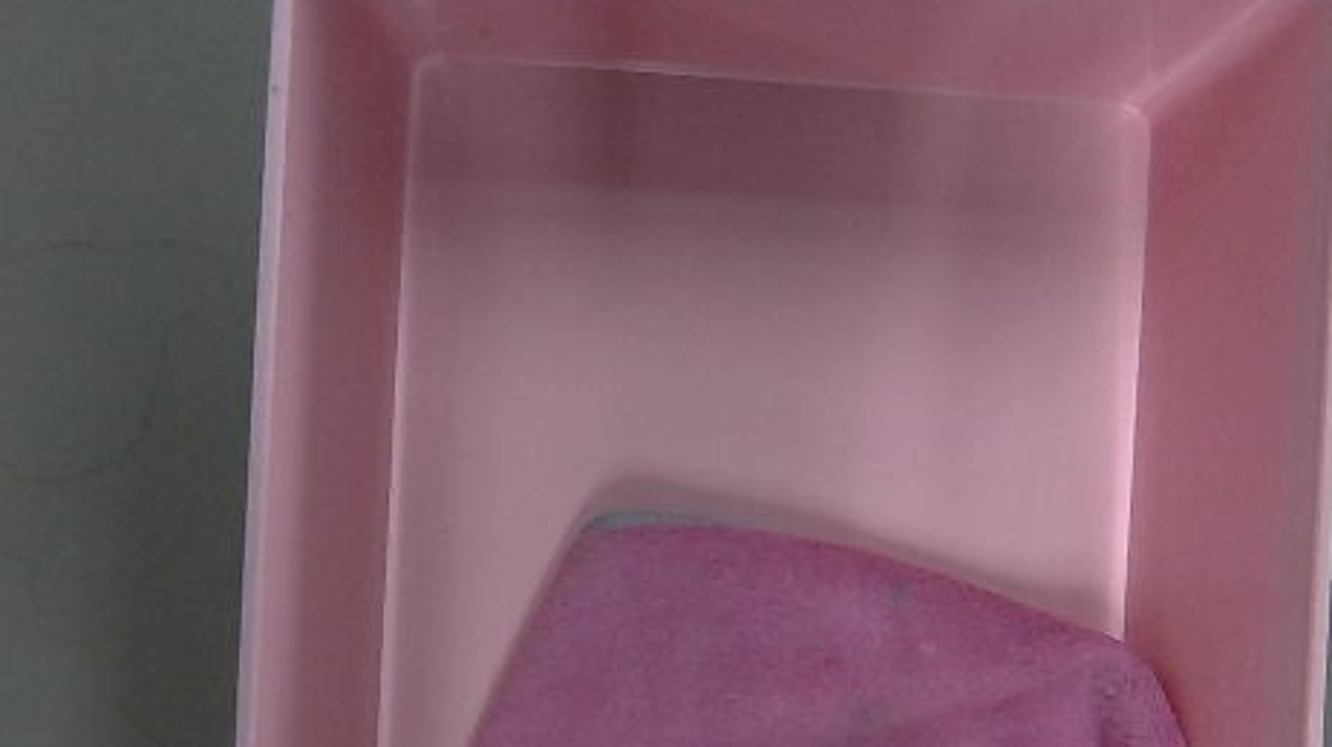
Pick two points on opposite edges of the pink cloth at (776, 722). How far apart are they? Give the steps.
Physical size ~ 19.5 cm
Edges: (476, 732), (1171, 710)
Apparent size = sqrt((1171 - 476)**2 + (732 - 710)**2) = 695 px
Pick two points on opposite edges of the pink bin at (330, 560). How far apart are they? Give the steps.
Physical size ~ 24.4 cm
Edges: (249, 535), (1328, 592)
Apparent size = sqrt((1328 - 249)**2 + (592 - 535)**2) = 1081 px
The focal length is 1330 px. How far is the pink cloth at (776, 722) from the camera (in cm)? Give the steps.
Distance = focal length * physical size / apparent size = 1330 * 19.5 / 695 = 37.3 cm
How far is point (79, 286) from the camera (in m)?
0.388
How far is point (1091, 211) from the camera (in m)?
0.404
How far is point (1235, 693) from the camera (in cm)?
34.1
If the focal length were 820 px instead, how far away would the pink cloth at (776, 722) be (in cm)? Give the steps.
Distance = focal length * physical size / apparent size = 820 * 19.5 / 695 = 23.0 cm
